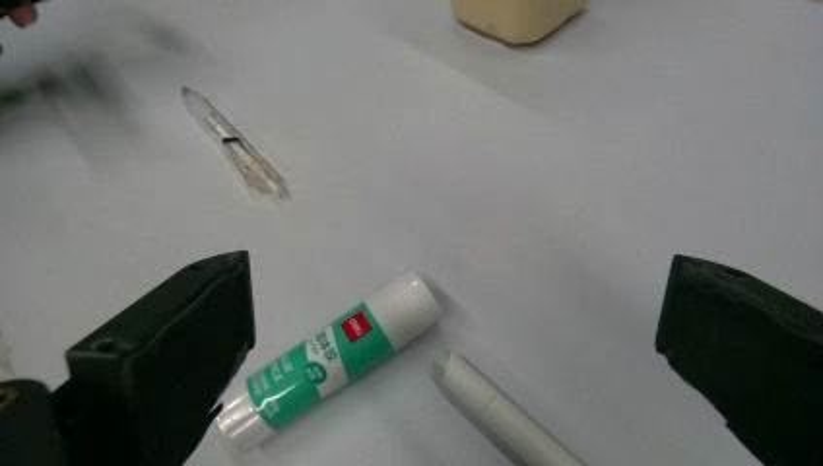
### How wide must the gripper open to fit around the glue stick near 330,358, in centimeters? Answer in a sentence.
The width of the glue stick near 330,358 is 2.3 cm.

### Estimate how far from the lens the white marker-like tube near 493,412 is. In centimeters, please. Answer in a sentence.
Relative to the camera, the white marker-like tube near 493,412 sits at a depth of 16.3 cm.

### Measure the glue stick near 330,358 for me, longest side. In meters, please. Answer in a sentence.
In real life, the glue stick near 330,358 is about 0.097 m long.

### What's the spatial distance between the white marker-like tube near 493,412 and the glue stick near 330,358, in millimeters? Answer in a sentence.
Going straight from the white marker-like tube near 493,412 to the glue stick near 330,358 covers 67 mm.

